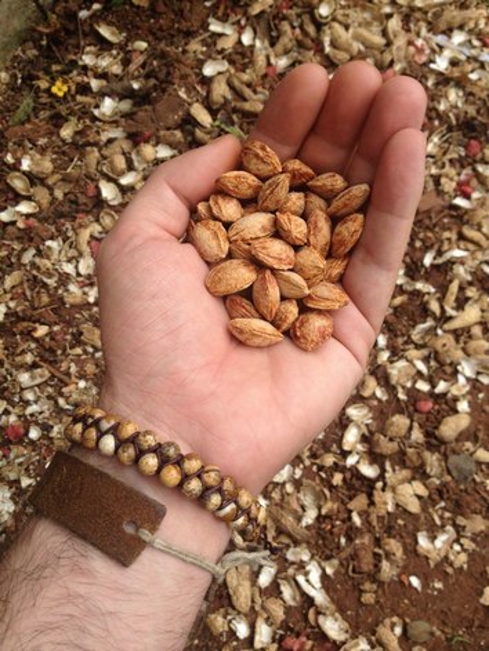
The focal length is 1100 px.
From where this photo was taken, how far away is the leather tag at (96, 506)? 375 millimetres.
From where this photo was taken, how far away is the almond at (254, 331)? 414 millimetres.
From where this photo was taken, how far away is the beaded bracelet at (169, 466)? 376 millimetres.
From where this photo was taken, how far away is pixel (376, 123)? 433 millimetres.
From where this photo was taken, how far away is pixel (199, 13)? 566 millimetres.
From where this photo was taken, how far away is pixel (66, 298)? 522 millimetres.
